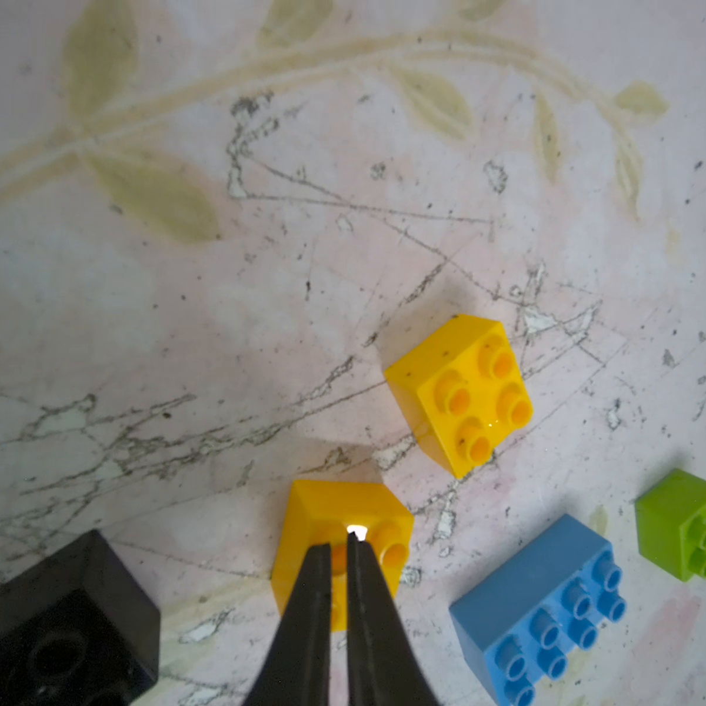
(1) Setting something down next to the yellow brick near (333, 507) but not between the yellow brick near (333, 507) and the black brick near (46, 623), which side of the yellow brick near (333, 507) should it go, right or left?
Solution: Right
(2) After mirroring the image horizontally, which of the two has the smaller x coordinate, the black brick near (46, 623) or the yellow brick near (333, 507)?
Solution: The yellow brick
